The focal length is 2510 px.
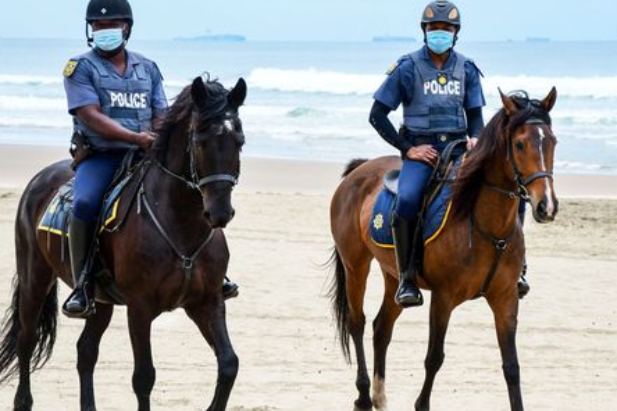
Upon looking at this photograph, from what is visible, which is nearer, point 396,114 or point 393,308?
point 393,308

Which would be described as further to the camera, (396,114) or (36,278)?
(396,114)

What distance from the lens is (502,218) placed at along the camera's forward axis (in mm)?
15154

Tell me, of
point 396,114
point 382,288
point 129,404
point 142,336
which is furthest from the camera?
point 396,114

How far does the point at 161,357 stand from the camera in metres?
20.1

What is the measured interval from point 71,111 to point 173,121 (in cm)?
98

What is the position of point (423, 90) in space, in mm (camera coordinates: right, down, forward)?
(758, -758, 16552)

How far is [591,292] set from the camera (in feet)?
87.0

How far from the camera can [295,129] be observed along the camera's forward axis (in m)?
76.3

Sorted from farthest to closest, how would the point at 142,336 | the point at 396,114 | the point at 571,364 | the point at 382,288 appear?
the point at 396,114 > the point at 382,288 > the point at 571,364 > the point at 142,336

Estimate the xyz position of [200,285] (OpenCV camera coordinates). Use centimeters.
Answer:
(-59, 44, 1370)

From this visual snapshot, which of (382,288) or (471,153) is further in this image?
(382,288)

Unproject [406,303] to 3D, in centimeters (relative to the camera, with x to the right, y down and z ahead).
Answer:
(62, 62, 1588)

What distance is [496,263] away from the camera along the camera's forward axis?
15.3 metres

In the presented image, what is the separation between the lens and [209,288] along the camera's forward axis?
1376cm

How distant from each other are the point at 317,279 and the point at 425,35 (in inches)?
434

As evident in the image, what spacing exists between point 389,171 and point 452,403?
1.75m

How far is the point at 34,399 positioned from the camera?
683 inches

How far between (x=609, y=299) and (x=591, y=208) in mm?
12778

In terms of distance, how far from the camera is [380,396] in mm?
17072

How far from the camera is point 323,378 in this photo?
63.1ft

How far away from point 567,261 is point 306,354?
10141 mm

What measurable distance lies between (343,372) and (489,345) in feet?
7.89
